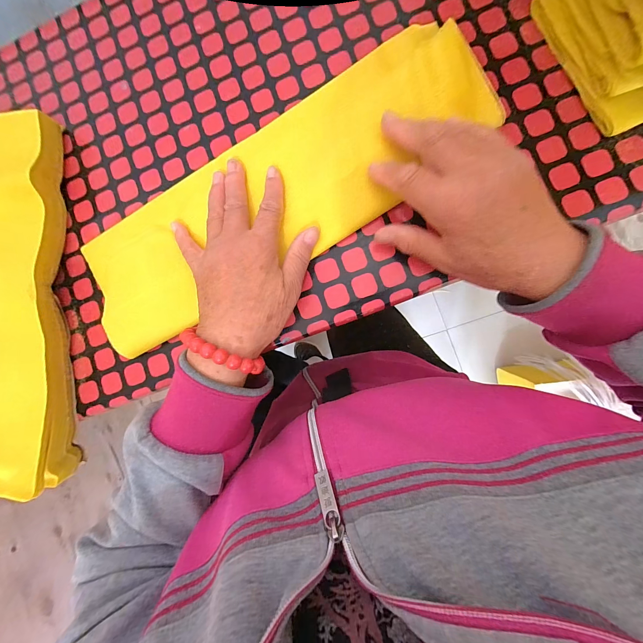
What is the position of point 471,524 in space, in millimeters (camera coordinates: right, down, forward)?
(76, 103, 143)

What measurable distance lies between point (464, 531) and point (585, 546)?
50mm

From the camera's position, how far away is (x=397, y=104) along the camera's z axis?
22.9 cm

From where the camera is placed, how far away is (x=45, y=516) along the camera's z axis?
456 millimetres

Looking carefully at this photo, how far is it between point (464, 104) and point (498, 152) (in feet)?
0.224

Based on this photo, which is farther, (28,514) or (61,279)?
(28,514)

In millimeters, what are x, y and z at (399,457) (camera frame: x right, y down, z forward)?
(52, 92, 191)

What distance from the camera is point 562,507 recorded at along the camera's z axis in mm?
144

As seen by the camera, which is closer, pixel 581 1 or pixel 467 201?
pixel 467 201

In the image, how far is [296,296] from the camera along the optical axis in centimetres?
23.4

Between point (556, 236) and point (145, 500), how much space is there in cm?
34.6

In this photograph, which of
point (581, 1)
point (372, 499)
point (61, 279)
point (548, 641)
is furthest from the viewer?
point (61, 279)

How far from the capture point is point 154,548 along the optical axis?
0.218 metres

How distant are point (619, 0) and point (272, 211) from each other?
27.1 centimetres

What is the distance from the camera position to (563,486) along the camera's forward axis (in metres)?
0.149

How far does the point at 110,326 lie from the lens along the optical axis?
0.256m

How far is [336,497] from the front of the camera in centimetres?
18.5

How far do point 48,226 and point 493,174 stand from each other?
15.13 inches

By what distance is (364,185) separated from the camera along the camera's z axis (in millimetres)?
236

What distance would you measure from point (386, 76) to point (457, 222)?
0.489 feet

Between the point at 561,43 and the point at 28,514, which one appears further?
the point at 28,514

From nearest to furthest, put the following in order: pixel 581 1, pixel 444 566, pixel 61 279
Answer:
pixel 444 566
pixel 581 1
pixel 61 279

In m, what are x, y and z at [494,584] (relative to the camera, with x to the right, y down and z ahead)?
(0.079, 0.120, 0.129)
